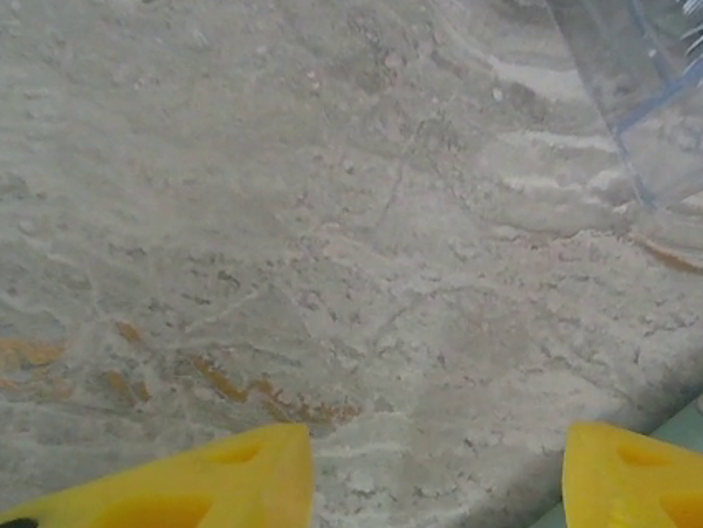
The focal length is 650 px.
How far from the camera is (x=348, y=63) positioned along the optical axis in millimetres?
133

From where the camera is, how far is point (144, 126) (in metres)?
0.124

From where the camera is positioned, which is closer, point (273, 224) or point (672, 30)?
point (273, 224)

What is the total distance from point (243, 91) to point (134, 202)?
0.096ft

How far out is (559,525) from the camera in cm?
13.4

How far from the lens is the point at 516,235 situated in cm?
14.0

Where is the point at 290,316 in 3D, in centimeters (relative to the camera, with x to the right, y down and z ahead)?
(-1.2, 1.0, 12.9)

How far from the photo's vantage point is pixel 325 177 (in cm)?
13.1

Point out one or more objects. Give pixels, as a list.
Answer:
- clear plastic tray (669, 131)

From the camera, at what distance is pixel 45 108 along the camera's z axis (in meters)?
0.121

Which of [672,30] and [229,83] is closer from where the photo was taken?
[229,83]

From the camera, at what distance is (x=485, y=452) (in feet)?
0.449

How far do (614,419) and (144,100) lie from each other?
120 mm

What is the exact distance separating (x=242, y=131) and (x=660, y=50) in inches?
4.04

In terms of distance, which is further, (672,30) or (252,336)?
(672,30)

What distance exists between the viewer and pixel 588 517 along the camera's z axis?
0.080m

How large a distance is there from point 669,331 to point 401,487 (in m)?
0.072

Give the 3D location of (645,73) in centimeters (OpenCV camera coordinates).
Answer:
(7.1, -4.6, 14.8)
